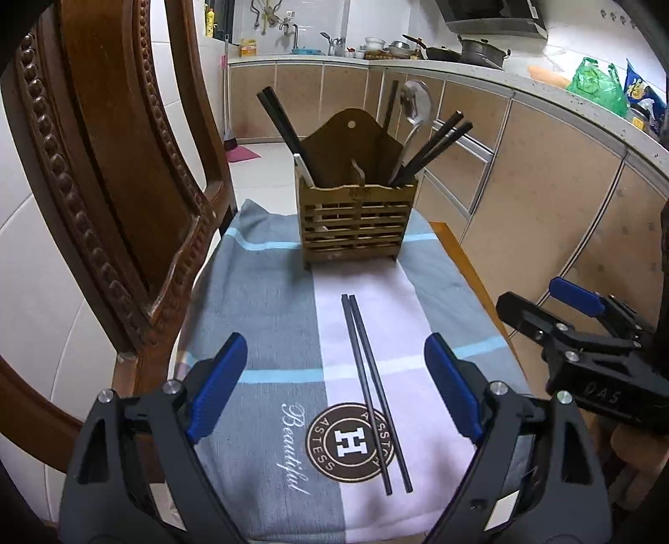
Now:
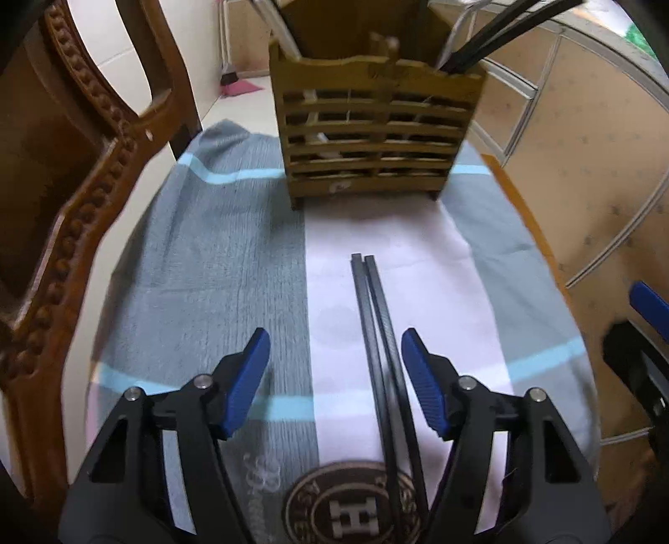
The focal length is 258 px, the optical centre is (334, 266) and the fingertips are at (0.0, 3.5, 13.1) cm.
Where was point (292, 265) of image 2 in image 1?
[307, 301]
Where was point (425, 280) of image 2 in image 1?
[386, 308]
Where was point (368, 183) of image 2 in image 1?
[351, 253]
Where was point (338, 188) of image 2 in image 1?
[333, 257]
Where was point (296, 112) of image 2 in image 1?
[310, 215]
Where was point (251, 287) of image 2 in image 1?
[283, 313]
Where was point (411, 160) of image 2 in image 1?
[376, 237]
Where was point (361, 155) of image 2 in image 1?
[346, 237]
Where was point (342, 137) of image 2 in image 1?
[335, 227]
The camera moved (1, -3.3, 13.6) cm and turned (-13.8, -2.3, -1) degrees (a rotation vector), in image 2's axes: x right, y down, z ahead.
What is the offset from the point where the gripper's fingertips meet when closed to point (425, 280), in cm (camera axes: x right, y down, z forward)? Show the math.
Same point in image 1: (386, 308)
Lens distortion: small
With the camera's turn undone = (386, 308) rotated by (13.8, 2.3, 1) degrees = (396, 247)
Disparity in y = 247 - 280 = -33 px
Pixels from centre = 247 - 266 = -19 px
Depth = (focal length · move down - pixels from centre · move ahead) / disparity = (258 · (-3.3) - (-19) · 13.6) / (-33) = (-851.4 - (-258.4)) / (-33) = -593 / (-33) = 18.0 cm
Right of the camera ≈ 6.7 cm
Down from the camera ≈ 1.1 cm
Offset = (right, down, depth) - fingertips = (6.7, 1.1, 18.0) - (0.0, 3.5, 13.1) = (6.7, -2.4, 4.9) cm
Between the fingers? no
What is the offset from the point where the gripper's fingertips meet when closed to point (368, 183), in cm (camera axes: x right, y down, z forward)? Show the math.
Same point in image 1: (351, 253)
Lens distortion: small
With the camera's turn undone = (351, 253) rotated by (13.8, 2.3, 1) degrees = (363, 189)
Disparity in y = 189 - 183 = 6 px, too small to triangulate
Estimated depth ≈ 20.5 cm
Right of the camera ≈ 2.9 cm
Down from the camera ≈ -6.8 cm
Offset = (right, down, depth) - fingertips = (2.9, -6.8, 20.5) - (0.0, 3.5, 13.1) = (2.9, -10.3, 7.4) cm
Between the fingers? no
